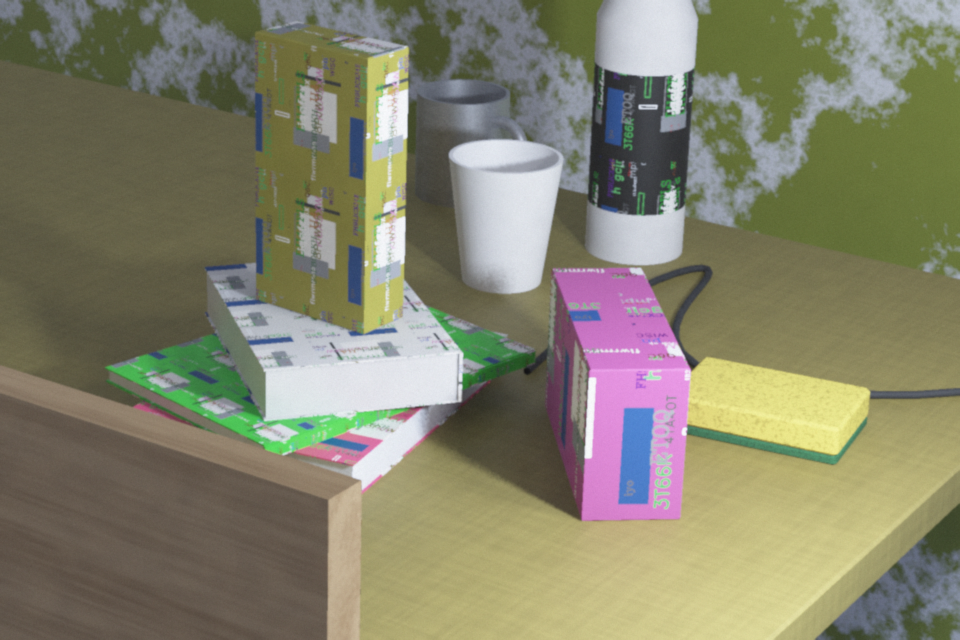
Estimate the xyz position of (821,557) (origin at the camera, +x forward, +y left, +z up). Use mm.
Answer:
(1319, -196, -136)

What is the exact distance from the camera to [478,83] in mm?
1913

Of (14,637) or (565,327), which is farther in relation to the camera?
(565,327)

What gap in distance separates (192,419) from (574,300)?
0.246 metres

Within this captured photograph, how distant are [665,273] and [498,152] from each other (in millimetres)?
156

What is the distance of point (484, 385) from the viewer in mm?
1534

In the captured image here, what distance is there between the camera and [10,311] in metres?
1.634

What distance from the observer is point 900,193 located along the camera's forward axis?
213.2 centimetres

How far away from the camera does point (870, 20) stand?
6.880 feet

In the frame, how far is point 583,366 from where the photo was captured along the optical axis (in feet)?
4.398

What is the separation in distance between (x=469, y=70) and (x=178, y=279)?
722 millimetres

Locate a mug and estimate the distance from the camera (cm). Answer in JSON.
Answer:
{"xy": [454, 125], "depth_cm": 185.3}

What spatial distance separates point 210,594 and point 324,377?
54.4cm

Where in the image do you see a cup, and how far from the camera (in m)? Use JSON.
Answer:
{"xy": [504, 211], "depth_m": 1.666}

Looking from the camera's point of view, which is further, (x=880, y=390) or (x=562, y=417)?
(x=880, y=390)

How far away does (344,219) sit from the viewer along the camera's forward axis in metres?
1.415

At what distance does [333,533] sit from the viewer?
0.814 metres

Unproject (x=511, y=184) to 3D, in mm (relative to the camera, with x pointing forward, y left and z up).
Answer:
(1656, -23, 98)

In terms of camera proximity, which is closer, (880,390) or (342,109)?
(342,109)
